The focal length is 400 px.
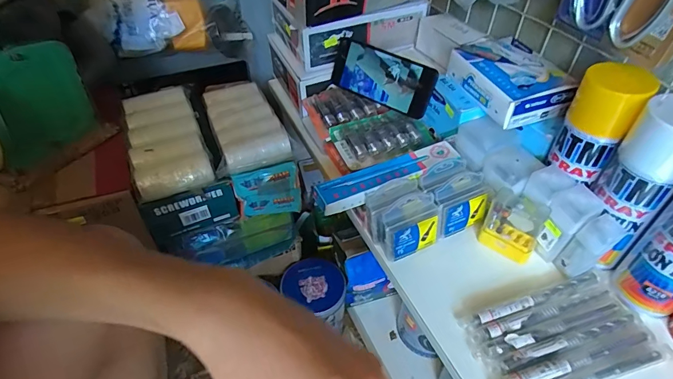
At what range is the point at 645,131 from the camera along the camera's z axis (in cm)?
36.9

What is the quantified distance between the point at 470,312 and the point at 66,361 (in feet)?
1.251

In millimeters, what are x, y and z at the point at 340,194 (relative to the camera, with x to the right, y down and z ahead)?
(5, 7, 490)

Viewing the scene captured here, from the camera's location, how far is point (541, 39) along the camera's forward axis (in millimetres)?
563

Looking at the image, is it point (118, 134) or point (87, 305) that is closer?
point (87, 305)

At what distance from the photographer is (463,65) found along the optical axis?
53.7 cm

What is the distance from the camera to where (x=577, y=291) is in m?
0.445

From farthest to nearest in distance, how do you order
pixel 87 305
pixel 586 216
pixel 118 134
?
1. pixel 118 134
2. pixel 586 216
3. pixel 87 305

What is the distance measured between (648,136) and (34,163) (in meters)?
0.678

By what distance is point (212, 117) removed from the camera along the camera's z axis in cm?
61.0

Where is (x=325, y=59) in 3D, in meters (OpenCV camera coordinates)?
(-0.017, -0.208, 0.632)

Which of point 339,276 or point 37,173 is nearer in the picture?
point 37,173

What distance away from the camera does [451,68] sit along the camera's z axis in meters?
0.557

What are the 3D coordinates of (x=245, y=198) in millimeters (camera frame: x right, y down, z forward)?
(-130, 13, 566)

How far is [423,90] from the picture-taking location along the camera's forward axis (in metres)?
0.572

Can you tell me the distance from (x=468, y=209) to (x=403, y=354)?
353 mm

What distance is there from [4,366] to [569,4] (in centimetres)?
59.6

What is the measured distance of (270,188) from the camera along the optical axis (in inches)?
22.51

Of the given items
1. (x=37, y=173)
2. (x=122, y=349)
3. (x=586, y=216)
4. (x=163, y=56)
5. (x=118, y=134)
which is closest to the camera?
(x=122, y=349)

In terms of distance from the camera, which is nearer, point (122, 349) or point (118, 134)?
point (122, 349)

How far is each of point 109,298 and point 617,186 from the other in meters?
0.453

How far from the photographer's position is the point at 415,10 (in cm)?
64.5

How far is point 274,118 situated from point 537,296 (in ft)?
1.346
